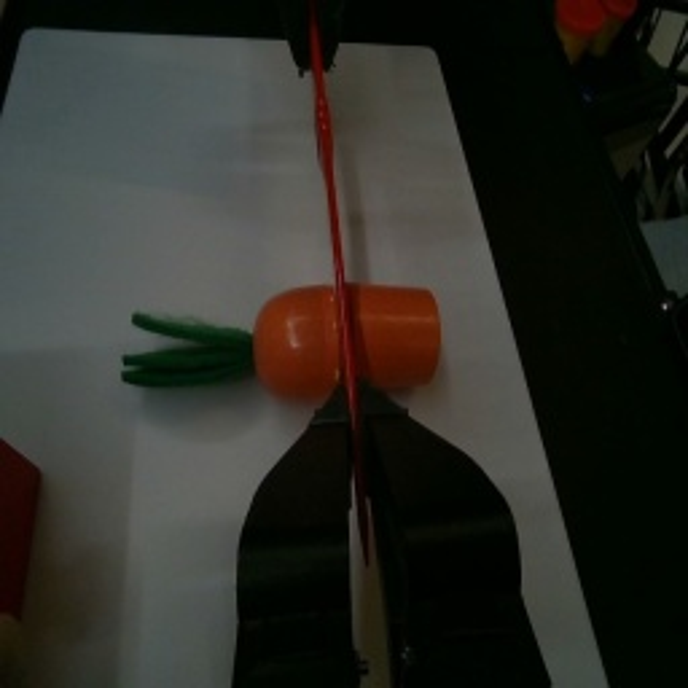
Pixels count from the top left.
Who is nearer to the camera, the point at (x=14, y=259) or the point at (x=452, y=146)?
The point at (x=14, y=259).
Give the depth of the white board near (x=135, y=192) relative to the camera.
Roughly 19.5 centimetres.
Tell me how much more distant the point at (x=119, y=52) is than the point at (x=318, y=267).
Roughly 3.2 centimetres.
Could you check if the point at (x=162, y=278) is closer to the camera than 11 centimetres? (yes/no)
No.
What's the range from the camera to the point at (x=377, y=141)?
Roughly 22.0 centimetres.
Find the distance between the point at (x=119, y=52) and the white board near (x=135, y=192).
Roughly 7.4 centimetres.
what is distance between the point at (x=377, y=141) and the point at (x=434, y=393)
Roughly 10.7 centimetres.
